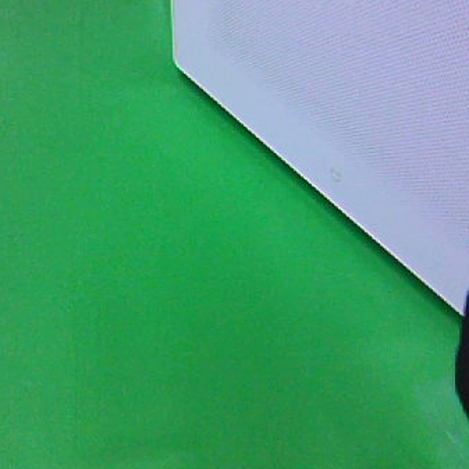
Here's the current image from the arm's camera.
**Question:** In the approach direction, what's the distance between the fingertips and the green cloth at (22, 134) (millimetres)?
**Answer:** 402 mm.

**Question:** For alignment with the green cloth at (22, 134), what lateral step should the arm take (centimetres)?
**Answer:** Left by 11.9 cm.

